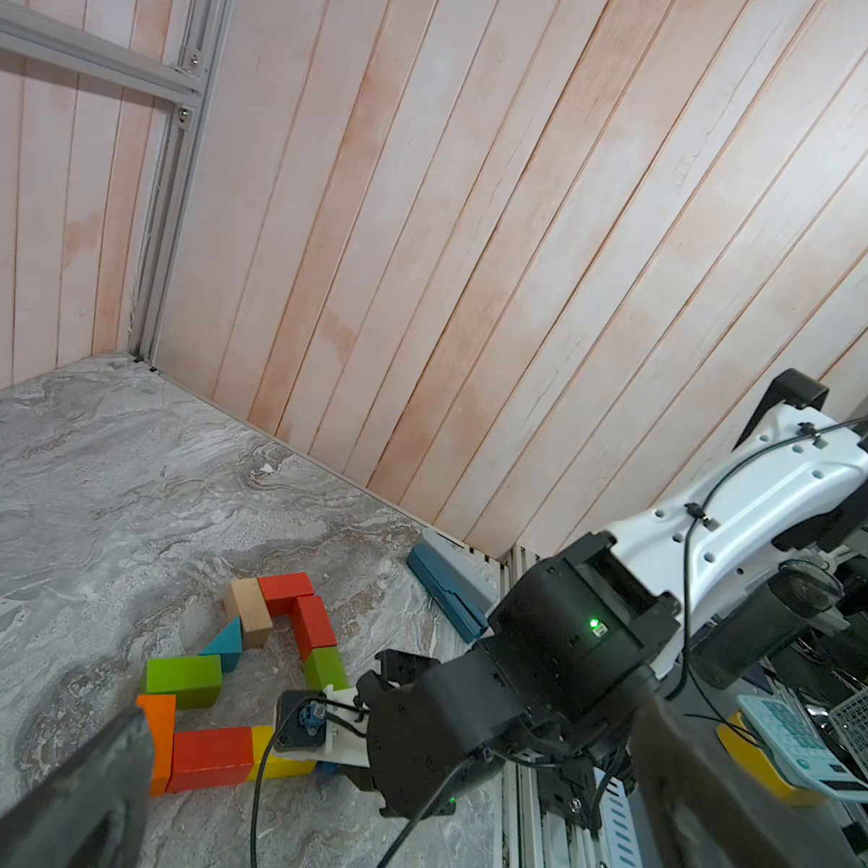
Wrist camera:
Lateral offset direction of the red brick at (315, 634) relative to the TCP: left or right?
Left.
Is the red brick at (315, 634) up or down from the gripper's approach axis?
Down.
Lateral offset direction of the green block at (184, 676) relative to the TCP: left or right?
Left.
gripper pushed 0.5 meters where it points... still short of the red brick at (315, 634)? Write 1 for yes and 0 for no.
0
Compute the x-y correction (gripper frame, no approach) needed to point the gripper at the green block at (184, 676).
Left 173 millimeters and down 260 millimeters.
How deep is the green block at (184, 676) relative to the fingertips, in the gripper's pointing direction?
219 millimeters.
